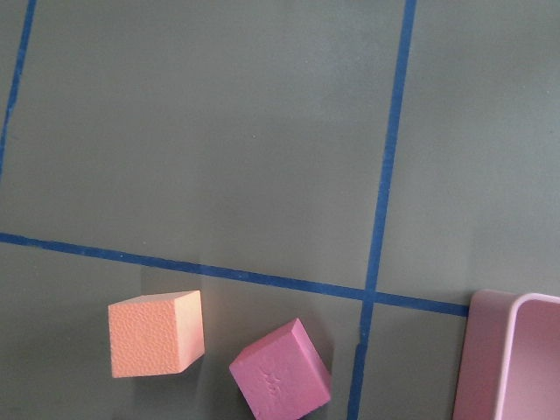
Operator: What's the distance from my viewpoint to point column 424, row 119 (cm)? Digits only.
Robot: 37.6
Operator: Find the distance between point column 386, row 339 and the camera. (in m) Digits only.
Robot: 0.368
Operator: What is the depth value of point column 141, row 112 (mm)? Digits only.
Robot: 415
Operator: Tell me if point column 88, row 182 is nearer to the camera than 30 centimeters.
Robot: no
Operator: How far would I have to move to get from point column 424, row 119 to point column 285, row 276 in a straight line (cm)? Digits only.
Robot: 19.6
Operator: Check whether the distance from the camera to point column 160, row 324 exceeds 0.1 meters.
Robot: yes
